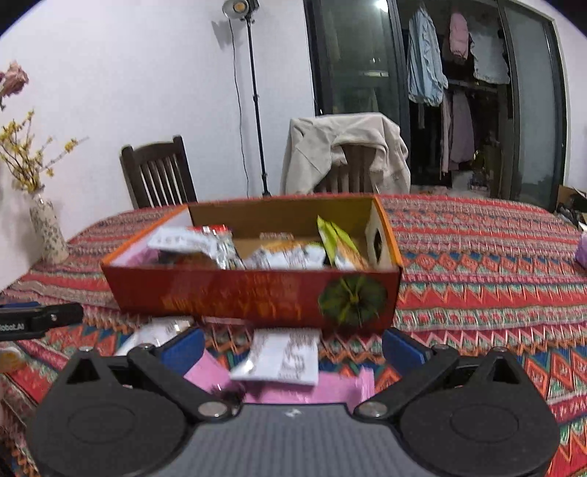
> What's the depth to the white packet at x=282, y=358, in mm?
About 199 millimetres
> distance from camera to the red cardboard box at x=253, y=293, in mm?
About 237 millimetres
> How far is the lamp stand at x=255, y=99 to the red cardboard box at x=253, y=293, in mm?
About 1755 millimetres
> How far into the scene is the spot at x=425, y=332, counting from the camera, in mm?
About 231 millimetres
> closest to cam between the lamp stand at x=255, y=99 and the spot at x=116, y=142?
The spot at x=116, y=142
> Give me the range from the camera to the spot at x=183, y=87. [mm]
About 1088 millimetres
> Does the spot at x=212, y=120 lie farther from the camera than the spot at x=410, y=315? Answer yes or no.
Yes
> Does the spot at x=273, y=317 or the spot at x=483, y=176 sit farther from the camera?
The spot at x=483, y=176
